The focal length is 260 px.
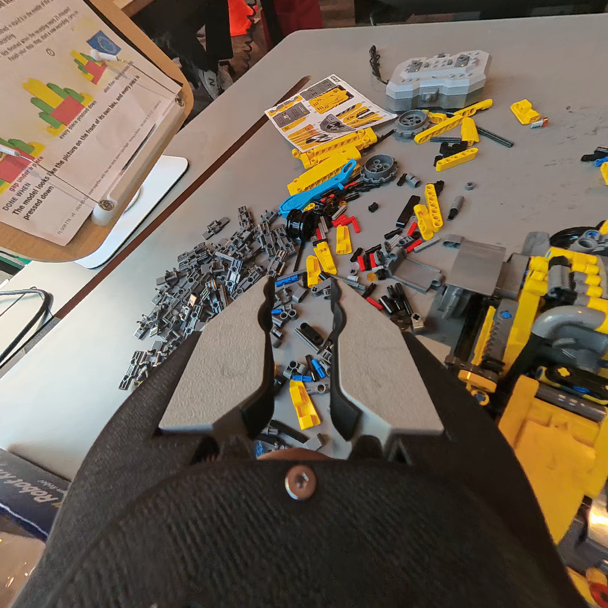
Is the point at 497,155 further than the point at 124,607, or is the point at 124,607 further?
the point at 497,155

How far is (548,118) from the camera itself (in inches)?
10.19

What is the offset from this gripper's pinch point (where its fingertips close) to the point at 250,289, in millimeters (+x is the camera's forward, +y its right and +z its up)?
(-34, -24, -8)

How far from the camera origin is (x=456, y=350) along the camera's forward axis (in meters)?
0.171

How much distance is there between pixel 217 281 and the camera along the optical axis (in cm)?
27.7

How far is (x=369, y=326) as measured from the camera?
9.6 cm

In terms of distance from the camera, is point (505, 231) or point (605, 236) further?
point (505, 231)

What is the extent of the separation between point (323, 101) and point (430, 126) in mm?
178

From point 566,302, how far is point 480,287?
0.039m

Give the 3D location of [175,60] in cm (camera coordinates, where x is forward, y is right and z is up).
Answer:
(213.2, -107.1, 203.2)

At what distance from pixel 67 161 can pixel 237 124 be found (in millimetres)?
264

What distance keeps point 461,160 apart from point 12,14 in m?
0.470

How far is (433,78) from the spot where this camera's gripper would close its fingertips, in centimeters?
30.7

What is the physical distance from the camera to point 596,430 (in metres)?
0.111

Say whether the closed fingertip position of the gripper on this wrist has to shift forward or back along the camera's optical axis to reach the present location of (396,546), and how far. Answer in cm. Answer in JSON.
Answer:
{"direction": "back", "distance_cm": 11.0}

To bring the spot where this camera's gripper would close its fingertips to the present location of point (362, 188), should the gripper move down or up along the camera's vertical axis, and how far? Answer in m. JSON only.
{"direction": "up", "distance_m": 0.112}

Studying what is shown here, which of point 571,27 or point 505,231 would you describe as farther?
point 571,27

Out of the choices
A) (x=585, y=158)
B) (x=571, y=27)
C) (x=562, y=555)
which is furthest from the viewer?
(x=571, y=27)

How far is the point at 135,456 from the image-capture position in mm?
57

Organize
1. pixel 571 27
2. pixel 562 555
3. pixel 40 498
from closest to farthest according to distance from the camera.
pixel 562 555, pixel 40 498, pixel 571 27

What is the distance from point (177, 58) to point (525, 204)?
119.77 inches

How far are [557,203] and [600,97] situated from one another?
148 millimetres

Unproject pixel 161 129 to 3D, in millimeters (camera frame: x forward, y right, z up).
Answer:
(321, -179, 219)

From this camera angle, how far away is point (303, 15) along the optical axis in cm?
177.1

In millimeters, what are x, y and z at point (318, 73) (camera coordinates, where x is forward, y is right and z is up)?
(431, 25, 389)

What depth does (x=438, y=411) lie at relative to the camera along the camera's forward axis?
0.219 feet

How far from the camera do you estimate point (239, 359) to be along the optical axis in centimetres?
8.2
